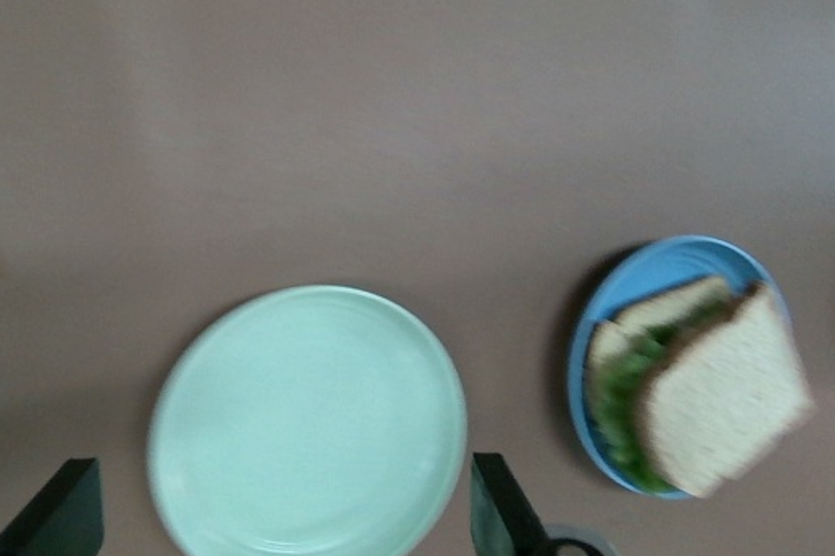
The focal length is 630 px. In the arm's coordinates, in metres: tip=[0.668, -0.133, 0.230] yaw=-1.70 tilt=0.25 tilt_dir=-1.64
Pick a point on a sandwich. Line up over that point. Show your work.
Sandwich: at (711, 397)
Going straight down, the gripper lands at: (218, 307)
Gap right in the image ≈ 0.342 m
Gap up in the image ≈ -0.080 m
Image right, in the arm's axes = (cos(yaw), sin(yaw)) = (cos(-1.70), sin(-1.70)) = (-0.129, -0.992)
Image up, in the arm's axes = (-sin(yaw), cos(yaw)) = (0.992, -0.129)
Move = gap right × image right + gap up × image up = 0.342 × (-0.129, -0.992) + (-0.080) × (0.992, -0.129) = (-0.123, -0.329) m
Target = tip + move = (0.668, -0.133) + (-0.123, -0.329) = (0.545, -0.462) m
Length of the move = √((-0.123)² + (-0.329)²) = 0.351 m
Lined up to begin with (within 0.02 m)? 0.351 ≥ 0.02, so no
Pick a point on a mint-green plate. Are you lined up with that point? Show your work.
Mint-green plate: at (307, 435)
Going straight down, the gripper lands at: (218, 307)
Gap right in the image ≈ 0.054 m
Gap up in the image ≈ -0.087 m
Image right, in the arm's axes = (cos(yaw), sin(yaw)) = (cos(-1.70), sin(-1.70)) = (-0.129, -0.992)
Image up, in the arm's axes = (-sin(yaw), cos(yaw)) = (0.992, -0.129)
Move = gap right × image right + gap up × image up = 0.054 × (-0.129, -0.992) + (-0.087) × (0.992, -0.129) = (-0.093, -0.042) m
Target = tip + move = (0.668, -0.133) + (-0.093, -0.042) = (0.575, -0.175) m
Length of the move = √((-0.093)² + (-0.042)²) = 0.102 m
Lined up (within 0.02 m)? 0.102 ≥ 0.02, so no
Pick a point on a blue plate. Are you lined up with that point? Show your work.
Blue plate: at (632, 284)
Going straight down, the gripper lands at: (218, 307)
Gap right in the image ≈ 0.306 m
Gap up in the image ≈ -0.002 m
Image right, in the arm's axes = (cos(yaw), sin(yaw)) = (cos(-1.70), sin(-1.70)) = (-0.129, -0.992)
Image up, in the arm's axes = (-sin(yaw), cos(yaw)) = (0.992, -0.129)
Move = gap right × image right + gap up × image up = 0.306 × (-0.129, -0.992) + (-0.002) × (0.992, -0.129) = (-0.041, -0.303) m
Target = tip + move = (0.668, -0.133) + (-0.041, -0.303) = (0.627, -0.436) m
Length of the move = √((-0.041)² + (-0.303)²) = 0.306 m
Lined up (within 0.02 m)? 0.306 ≥ 0.02, so no
